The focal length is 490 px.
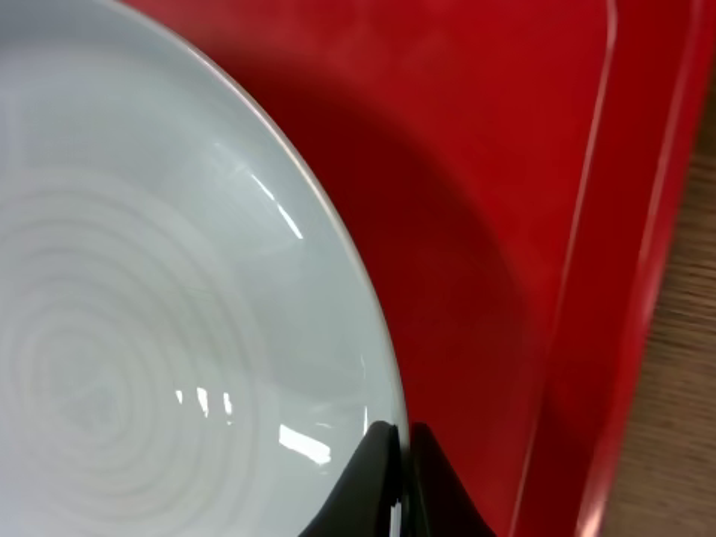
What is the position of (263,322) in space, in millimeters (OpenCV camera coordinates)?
(-23, 14, 123)

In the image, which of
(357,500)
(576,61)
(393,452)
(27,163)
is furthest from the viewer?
(27,163)

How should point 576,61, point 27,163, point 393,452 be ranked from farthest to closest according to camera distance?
point 27,163 > point 576,61 > point 393,452

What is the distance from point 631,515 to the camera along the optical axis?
120mm

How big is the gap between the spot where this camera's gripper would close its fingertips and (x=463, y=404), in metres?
0.035

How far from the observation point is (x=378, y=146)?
117 mm

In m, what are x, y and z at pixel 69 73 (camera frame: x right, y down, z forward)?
(-0.069, -0.047, 0.122)

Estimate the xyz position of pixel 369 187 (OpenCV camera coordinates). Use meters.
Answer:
(0.003, -0.020, 0.119)

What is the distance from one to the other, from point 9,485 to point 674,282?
7.79 inches

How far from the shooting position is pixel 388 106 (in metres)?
0.115

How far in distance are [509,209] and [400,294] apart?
0.034 meters

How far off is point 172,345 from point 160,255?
24 millimetres

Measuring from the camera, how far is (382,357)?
4.46 inches

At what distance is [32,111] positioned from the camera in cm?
12.8

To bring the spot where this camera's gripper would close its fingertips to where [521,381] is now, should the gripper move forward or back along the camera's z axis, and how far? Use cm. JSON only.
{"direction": "forward", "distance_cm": 2.4}

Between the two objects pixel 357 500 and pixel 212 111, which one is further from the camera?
pixel 212 111

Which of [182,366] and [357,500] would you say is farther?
[182,366]

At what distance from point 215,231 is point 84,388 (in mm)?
64

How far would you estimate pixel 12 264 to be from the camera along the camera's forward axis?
14.1cm

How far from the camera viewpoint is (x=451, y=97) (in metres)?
0.112

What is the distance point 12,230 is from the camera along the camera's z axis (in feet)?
0.454

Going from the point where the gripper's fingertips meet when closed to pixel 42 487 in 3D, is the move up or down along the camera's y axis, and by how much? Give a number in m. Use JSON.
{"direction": "down", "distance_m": 0.031}

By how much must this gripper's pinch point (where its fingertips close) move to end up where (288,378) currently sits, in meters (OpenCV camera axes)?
(-0.025, -0.007, 0.030)

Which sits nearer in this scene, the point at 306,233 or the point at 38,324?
the point at 306,233

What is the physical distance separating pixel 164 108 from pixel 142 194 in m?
0.023

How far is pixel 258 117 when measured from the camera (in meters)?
0.108

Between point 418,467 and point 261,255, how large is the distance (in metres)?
0.066
